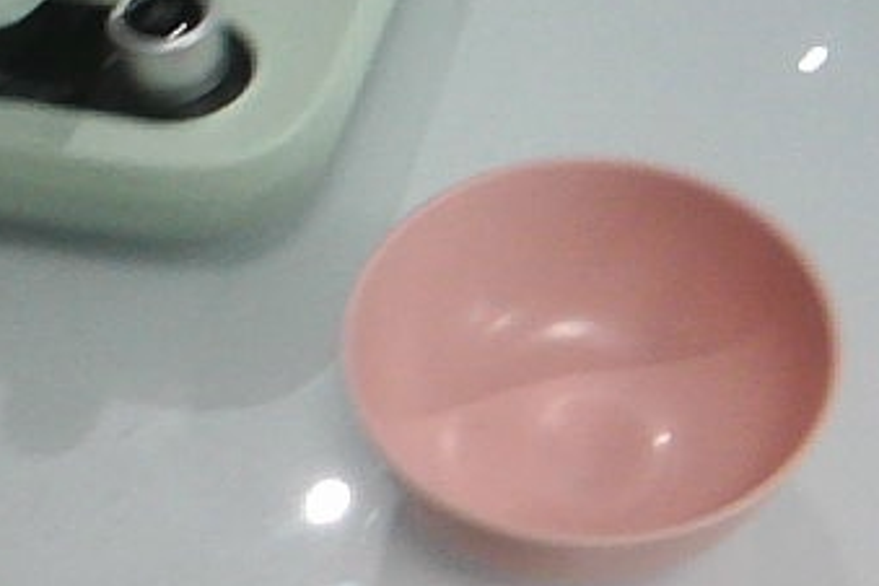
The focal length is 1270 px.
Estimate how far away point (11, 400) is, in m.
0.406
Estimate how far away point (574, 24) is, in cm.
51.1
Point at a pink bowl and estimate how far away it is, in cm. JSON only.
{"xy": [592, 346], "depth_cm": 39.7}
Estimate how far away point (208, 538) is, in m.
0.379
